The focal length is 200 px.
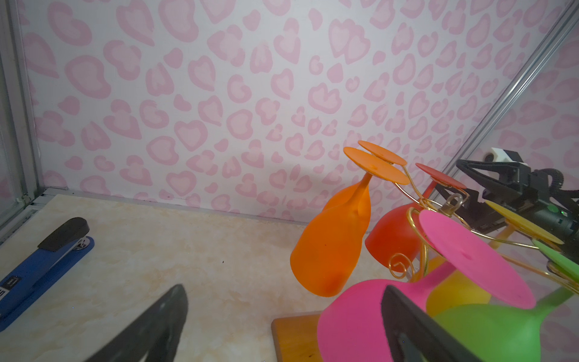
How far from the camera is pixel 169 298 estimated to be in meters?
0.083

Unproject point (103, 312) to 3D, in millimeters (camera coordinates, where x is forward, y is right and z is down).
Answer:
(309, -272, 188)

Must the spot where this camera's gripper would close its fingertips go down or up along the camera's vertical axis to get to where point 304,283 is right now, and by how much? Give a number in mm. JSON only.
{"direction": "down", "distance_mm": 72}

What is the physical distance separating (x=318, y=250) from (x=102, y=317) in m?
0.339

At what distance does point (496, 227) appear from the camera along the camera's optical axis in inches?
12.48

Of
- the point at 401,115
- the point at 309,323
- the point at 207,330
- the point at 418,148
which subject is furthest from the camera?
the point at 418,148

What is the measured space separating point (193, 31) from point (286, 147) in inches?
12.49

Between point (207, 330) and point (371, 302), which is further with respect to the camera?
point (207, 330)

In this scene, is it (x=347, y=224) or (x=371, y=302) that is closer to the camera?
(x=371, y=302)

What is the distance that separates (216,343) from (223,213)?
0.323 m

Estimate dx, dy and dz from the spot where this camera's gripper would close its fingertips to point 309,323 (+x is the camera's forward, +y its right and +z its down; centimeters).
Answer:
(30.1, 5.5, 20.9)

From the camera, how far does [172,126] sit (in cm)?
47.2

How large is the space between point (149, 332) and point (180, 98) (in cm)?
47.4

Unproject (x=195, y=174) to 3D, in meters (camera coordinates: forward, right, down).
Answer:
(0.542, -0.231, -0.017)

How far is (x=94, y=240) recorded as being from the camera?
39.1cm

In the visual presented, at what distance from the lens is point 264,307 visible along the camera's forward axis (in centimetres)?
40.9

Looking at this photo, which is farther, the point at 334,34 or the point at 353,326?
the point at 334,34

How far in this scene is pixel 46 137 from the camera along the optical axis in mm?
420

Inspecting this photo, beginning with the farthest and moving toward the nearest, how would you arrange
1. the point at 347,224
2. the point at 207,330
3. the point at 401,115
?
the point at 401,115 > the point at 207,330 > the point at 347,224

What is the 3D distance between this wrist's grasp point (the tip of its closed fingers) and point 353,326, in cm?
14.0

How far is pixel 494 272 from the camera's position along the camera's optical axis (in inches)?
5.43

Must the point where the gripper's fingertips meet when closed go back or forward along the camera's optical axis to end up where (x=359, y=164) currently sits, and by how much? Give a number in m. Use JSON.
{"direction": "forward", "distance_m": 0.105}

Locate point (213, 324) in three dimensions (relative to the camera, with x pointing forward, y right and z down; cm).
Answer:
(35.1, -11.8, 23.2)

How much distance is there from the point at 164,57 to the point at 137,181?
286mm

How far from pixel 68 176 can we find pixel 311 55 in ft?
2.047

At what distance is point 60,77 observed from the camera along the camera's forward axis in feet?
1.249

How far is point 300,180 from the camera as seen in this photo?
2.108ft
